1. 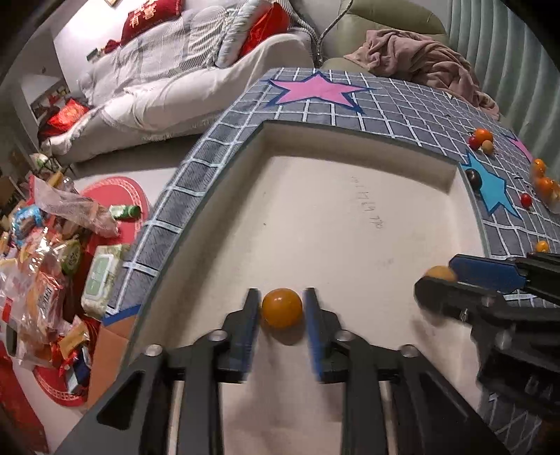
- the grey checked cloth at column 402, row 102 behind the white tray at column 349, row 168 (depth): 110 mm
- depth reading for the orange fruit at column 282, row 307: 109 mm
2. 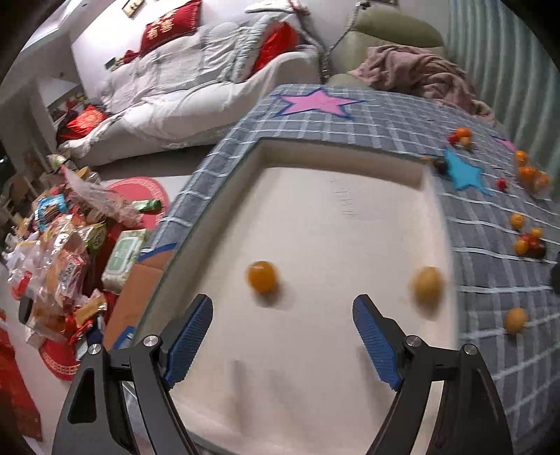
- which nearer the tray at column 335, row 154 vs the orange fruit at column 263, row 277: the orange fruit
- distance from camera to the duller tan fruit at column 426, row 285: 129 mm
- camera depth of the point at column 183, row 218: 217 mm
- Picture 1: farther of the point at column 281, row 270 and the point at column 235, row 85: the point at column 235, row 85
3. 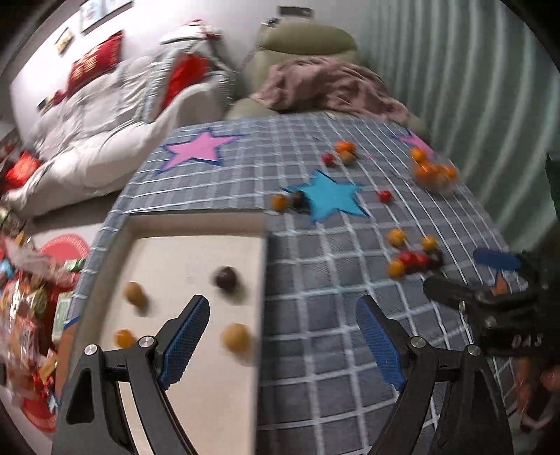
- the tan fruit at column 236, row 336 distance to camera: 166 mm
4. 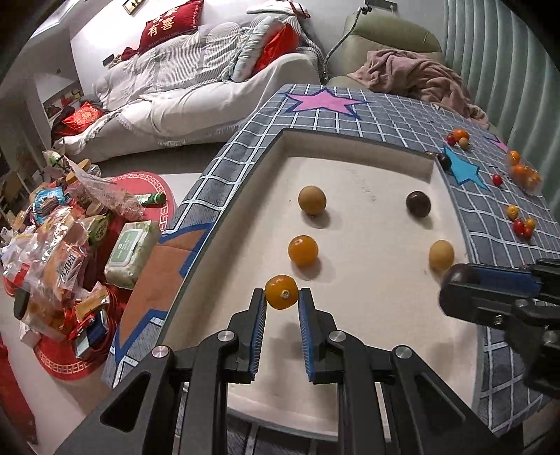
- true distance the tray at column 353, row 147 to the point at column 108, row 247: 531 mm
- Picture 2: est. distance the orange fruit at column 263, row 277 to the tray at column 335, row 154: 170 mm
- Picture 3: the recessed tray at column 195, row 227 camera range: 268 mm
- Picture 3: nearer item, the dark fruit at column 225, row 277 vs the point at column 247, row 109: the dark fruit at column 225, row 277
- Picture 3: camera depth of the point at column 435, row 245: 239 mm
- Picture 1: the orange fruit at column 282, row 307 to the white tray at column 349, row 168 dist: 149 mm
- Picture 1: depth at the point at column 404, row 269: 135 mm
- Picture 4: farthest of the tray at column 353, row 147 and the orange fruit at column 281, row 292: the tray
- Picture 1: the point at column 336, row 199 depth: 174 mm
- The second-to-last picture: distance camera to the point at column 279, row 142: 446 mm
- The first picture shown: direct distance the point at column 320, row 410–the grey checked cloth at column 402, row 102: 465 mm
